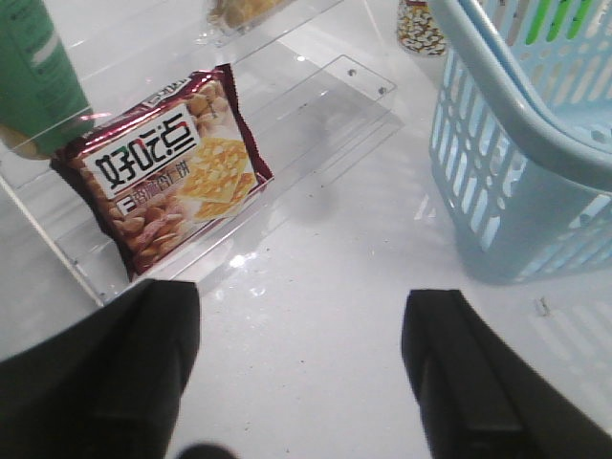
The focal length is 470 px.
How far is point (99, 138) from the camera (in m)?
0.317
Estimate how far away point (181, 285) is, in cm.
11.0
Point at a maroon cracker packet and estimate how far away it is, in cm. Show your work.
Pixel: (171, 177)
Edge pixels: (95, 216), (244, 120)
Size in pixels = √((244 - 95)² + (216 - 120)²) = 177 px
Physical size ≈ 13.7 cm
Distance from the camera = focal length × physical size / size in pixels = 470 × 13.7 / 177 = 36.4 cm
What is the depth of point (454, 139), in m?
0.388
